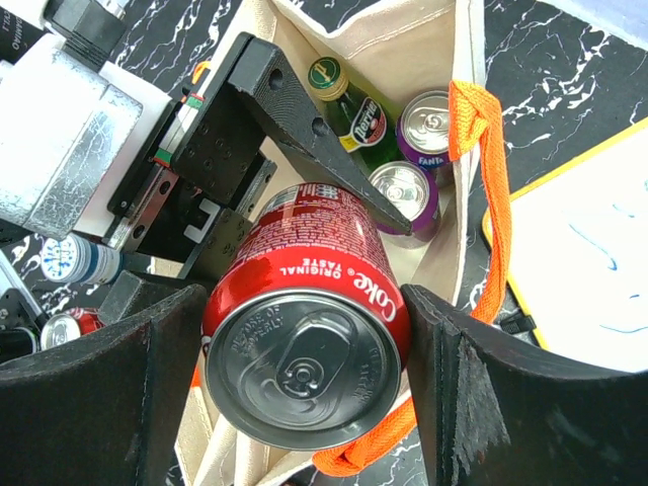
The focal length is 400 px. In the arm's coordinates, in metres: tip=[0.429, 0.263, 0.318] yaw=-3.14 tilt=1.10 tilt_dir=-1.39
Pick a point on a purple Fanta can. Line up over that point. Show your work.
Purple Fanta can: at (430, 126)
Going straight down, the gripper lands at: (303, 291)
Error right in the picture: about 0.044 m
Error up in the picture: about 0.148 m
Picture right, in the arm's axes = (cos(yaw), sin(yaw)) = (cos(-3.14), sin(-3.14)) = (-1.000, -0.002)
Picture up, in the arm's axes = (-sin(yaw), cos(yaw)) = (0.002, -1.000)
Move = error right * picture right + error up * picture up = 0.044 * (-1.000, -0.002) + 0.148 * (0.002, -1.000) = (-0.044, -0.148) m
New position = tip + move = (0.429, 0.263) + (-0.044, -0.148) = (0.385, 0.115) m
Length of the move = sqrt((-0.044)^2 + (-0.148)^2) = 0.154 m
Lined up to begin with (within 0.02 m)? 0.154 >= 0.02, so no
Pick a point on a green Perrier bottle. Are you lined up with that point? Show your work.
Green Perrier bottle: at (354, 106)
Going straight down, the gripper lands at: (303, 291)
Error right in the picture: about -0.012 m (as if seen from straight overhead; perspective puts the point's pixel right of the landing spot)
Error up in the picture: about 0.156 m
Picture right, in the arm's axes = (cos(yaw), sin(yaw)) = (cos(-3.14), sin(-3.14)) = (-1.000, -0.002)
Picture up, in the arm's axes = (-sin(yaw), cos(yaw)) = (0.002, -1.000)
Move = error right * picture right + error up * picture up = -0.012 * (-1.000, -0.002) + 0.156 * (0.002, -1.000) = (0.012, -0.156) m
New position = tip + move = (0.429, 0.263) + (0.012, -0.156) = (0.441, 0.107) m
Length of the move = sqrt(0.012^2 + (-0.156)^2) = 0.156 m
Lined up (within 0.02 m)? 0.156 >= 0.02, so no
